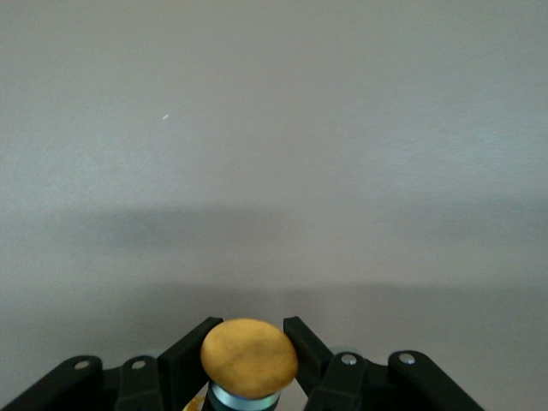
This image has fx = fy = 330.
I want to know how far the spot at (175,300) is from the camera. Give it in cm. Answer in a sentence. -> It's about 25 centimetres away.
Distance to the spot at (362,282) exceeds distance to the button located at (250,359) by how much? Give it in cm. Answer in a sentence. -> Depth difference is 12 centimetres.
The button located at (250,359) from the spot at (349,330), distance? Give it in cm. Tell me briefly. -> Somewhere around 14 centimetres.
